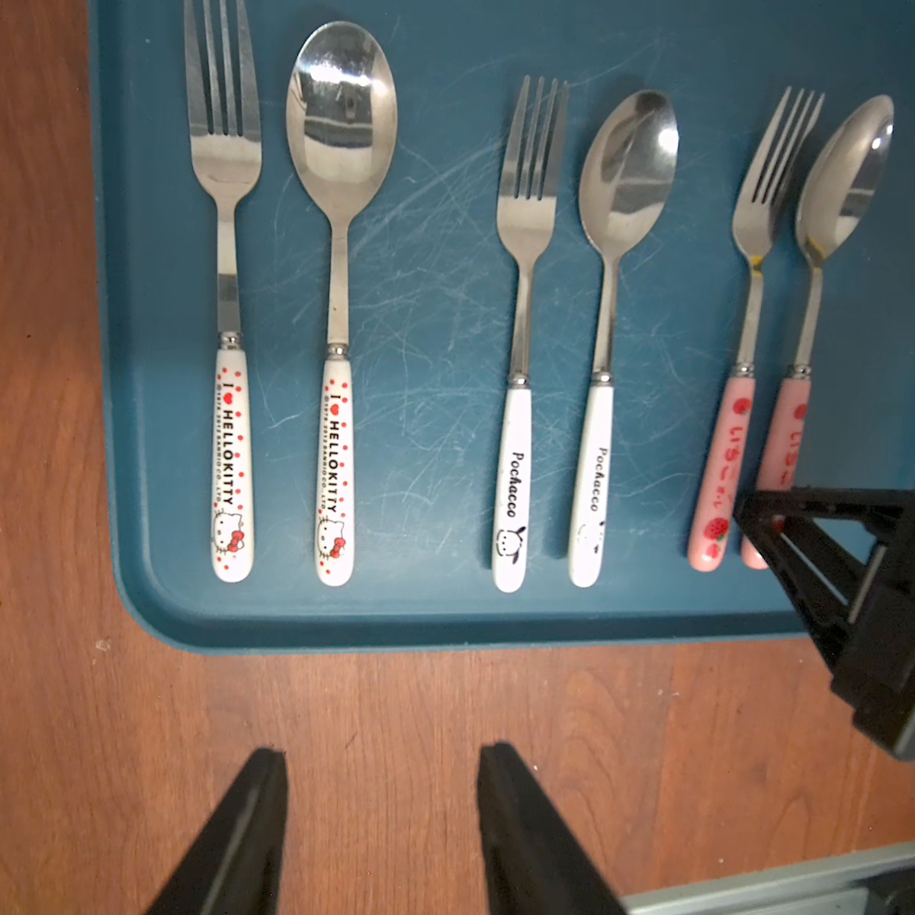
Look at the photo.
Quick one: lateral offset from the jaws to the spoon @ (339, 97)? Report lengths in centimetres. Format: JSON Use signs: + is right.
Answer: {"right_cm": -1.6}
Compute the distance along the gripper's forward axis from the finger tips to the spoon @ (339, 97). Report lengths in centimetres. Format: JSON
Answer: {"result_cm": 12.9}
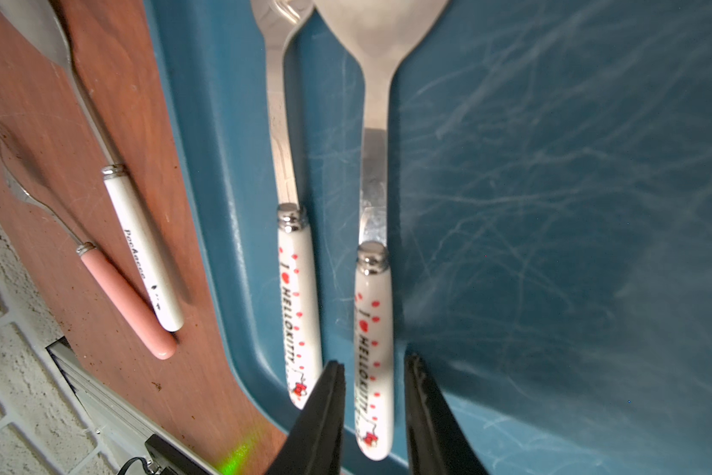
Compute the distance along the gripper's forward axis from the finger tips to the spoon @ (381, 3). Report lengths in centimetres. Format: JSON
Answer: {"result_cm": 0.8}
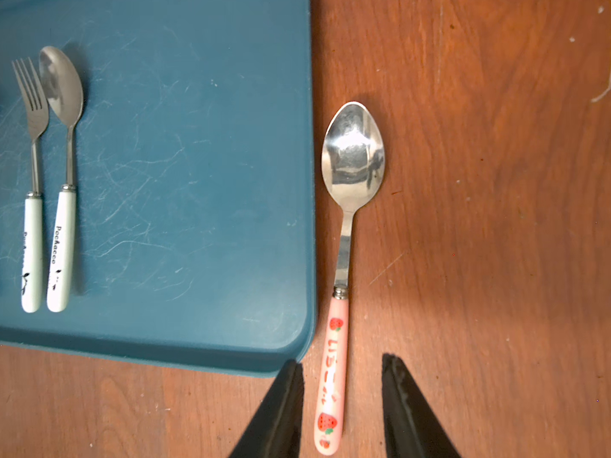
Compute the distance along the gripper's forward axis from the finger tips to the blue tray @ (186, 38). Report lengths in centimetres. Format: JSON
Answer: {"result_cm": 15.2}
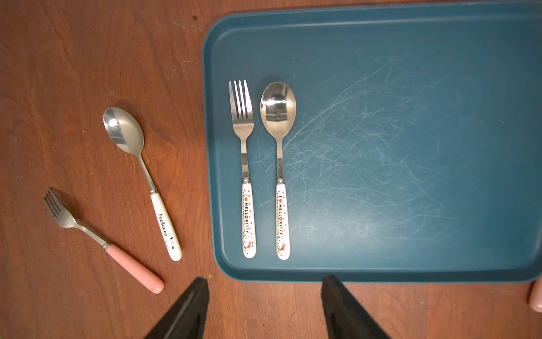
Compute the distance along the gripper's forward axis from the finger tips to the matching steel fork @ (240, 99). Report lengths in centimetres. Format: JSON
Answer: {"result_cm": 15.0}
